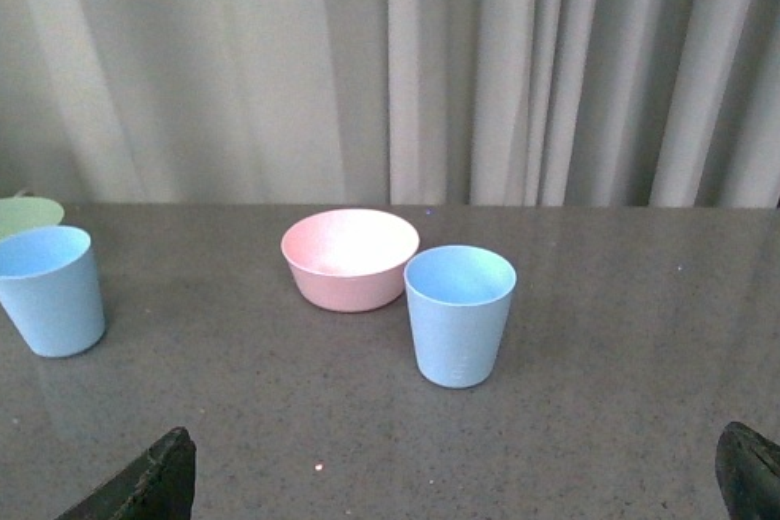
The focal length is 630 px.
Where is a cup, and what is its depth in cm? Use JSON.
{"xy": [458, 286], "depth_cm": 47.8}
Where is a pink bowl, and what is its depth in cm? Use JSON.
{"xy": [346, 254], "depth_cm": 61.1}
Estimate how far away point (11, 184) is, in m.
0.754
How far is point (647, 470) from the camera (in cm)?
39.7
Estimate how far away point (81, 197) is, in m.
0.754
